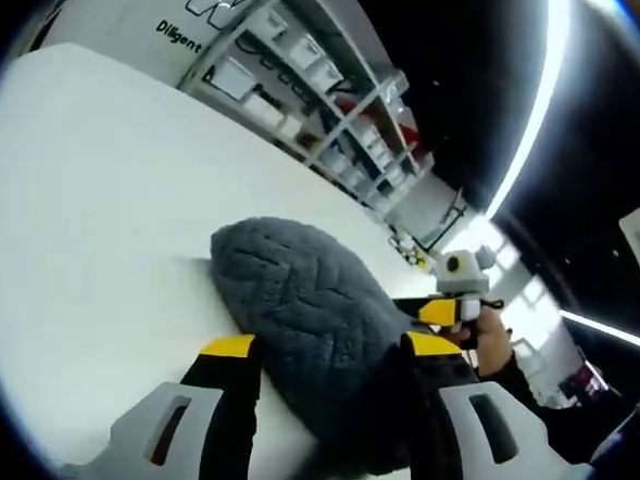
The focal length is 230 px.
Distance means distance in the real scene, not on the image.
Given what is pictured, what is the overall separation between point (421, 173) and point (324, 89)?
350.1 cm

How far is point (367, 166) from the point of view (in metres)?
4.08

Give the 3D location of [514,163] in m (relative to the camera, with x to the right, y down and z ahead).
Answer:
(2.546, -0.993, 2.093)

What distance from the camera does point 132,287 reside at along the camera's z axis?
0.315 ft

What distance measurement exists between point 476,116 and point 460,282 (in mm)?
3434

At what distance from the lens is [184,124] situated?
1.068 ft

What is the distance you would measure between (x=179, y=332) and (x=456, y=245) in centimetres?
614.4

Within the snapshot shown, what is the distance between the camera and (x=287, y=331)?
0.12 m

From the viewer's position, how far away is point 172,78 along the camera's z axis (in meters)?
1.40

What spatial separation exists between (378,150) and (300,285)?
3.32 metres

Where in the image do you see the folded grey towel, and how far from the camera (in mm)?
(312, 323), 117 mm

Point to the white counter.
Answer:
[95, 192]

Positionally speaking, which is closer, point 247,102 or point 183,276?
point 183,276

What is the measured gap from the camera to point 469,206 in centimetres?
515.0

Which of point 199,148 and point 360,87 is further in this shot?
point 360,87

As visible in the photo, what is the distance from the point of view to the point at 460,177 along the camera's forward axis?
15.095 ft

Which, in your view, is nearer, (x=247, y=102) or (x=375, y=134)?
(x=247, y=102)

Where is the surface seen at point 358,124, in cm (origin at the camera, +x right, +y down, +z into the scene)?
(48.4, -149.3, 268.8)

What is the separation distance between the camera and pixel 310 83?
1.67 metres
